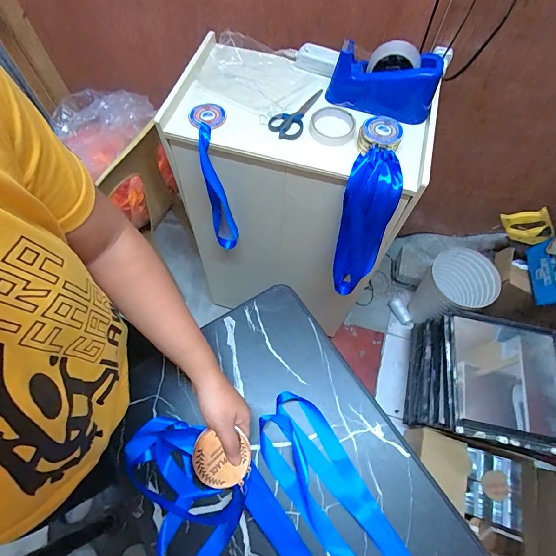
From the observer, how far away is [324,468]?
52.9 centimetres

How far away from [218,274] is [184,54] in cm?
69.5

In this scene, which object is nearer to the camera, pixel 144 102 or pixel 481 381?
pixel 144 102

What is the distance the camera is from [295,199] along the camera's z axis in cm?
83.9

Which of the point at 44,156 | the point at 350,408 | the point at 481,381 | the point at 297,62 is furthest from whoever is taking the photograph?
the point at 481,381

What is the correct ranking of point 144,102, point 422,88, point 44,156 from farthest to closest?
point 144,102 → point 422,88 → point 44,156

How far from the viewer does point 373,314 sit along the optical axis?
4.713ft

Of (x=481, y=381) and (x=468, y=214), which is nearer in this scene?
(x=468, y=214)

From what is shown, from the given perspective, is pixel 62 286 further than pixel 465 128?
No

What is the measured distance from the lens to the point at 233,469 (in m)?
0.455

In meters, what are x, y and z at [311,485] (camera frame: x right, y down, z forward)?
(0.050, 0.314, 0.524)

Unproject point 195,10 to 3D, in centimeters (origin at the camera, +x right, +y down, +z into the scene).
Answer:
(-23.0, -74.2, 96.0)

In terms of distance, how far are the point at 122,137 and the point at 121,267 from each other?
0.602 metres

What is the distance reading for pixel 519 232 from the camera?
1.140m

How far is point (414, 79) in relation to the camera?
0.685m

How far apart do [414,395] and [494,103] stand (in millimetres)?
910

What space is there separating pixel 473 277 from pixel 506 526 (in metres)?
0.732

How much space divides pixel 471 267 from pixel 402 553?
89.4cm

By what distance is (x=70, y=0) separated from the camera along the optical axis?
1.084m

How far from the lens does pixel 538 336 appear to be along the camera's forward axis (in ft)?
3.678

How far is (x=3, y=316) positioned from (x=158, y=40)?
1.124 metres

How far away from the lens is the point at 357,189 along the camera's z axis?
671 millimetres

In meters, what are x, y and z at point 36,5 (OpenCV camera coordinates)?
(-0.771, -0.867, 1.103)
